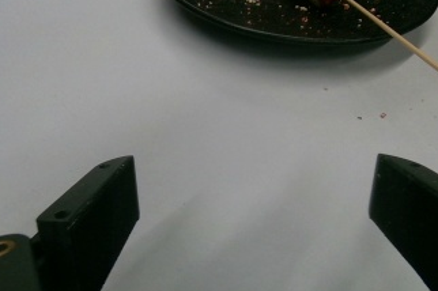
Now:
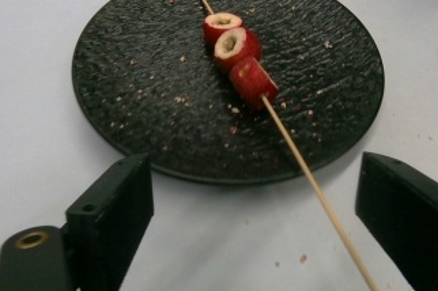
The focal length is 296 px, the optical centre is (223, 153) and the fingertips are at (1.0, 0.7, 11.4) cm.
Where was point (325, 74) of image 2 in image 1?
out of view
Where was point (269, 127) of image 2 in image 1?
[337, 20]
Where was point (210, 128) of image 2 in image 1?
[281, 18]
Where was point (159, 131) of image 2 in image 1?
[239, 15]
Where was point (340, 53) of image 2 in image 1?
out of view
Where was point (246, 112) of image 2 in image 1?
[313, 10]
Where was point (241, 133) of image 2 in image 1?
[312, 22]
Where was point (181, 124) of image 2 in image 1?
[255, 14]
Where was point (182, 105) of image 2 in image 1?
[254, 4]
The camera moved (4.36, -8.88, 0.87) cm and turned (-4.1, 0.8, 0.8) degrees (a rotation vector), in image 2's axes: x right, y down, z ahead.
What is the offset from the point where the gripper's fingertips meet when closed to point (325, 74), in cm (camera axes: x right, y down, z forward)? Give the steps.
Match in image 1: out of view, so can't triangulate
Estimated depth: about 20.7 cm
Right of the camera = (x - centre x) * depth / focal length = (325 - 223) * 20.7 / 296 = 7.1 cm
Down from the camera = (y - centre y) * depth / focal length = (74 - 153) * 20.7 / 296 = -5.5 cm
Offset = (right, down, depth) - fingertips = (7.1, -5.5, 20.7) - (1.0, 0.7, 11.4) = (6.1, -6.2, 9.3) cm
Is that point where the fingertips would close? no
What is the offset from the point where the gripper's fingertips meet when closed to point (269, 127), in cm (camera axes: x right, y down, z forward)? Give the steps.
Match in image 1: (337, 20)
Lens distortion: small
Corrected for the turn = (337, 20) rotated by (4.1, -0.8, -0.8) degrees = (334, -7)
Disparity in y = -7 - 127 = -134 px
Pixels from centre = -7 - 153 = -160 px
Depth = (focal length * move down - pixels from centre * move ahead) / disparity = (296 * (-8.88) - (-160) * 0.87) / (-134) = (-2628.48 - (-139.2)) / (-134) = -2489.28 / (-134) = 18.6 cm
Right of the camera = (x - centre x) * depth / focal length = (269 - 223) * 18.6 / 296 = 2.9 cm
Down from the camera = (y - centre y) * depth / focal length = (127 - 153) * 18.6 / 296 = -1.6 cm
Offset = (right, down, depth) - fingertips = (2.9, -1.6, 18.6) - (1.0, 0.7, 11.4) = (1.9, -2.3, 7.2) cm
Is that point where the fingertips would close? no
